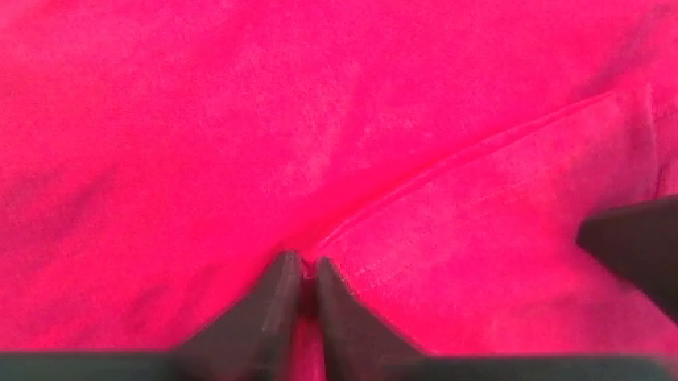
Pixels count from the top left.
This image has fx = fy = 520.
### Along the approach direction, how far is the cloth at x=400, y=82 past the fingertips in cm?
~6.7 cm

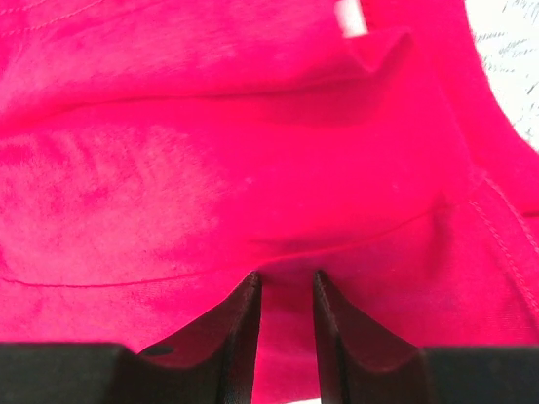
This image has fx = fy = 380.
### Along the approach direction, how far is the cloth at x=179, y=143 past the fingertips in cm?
~3.0 cm

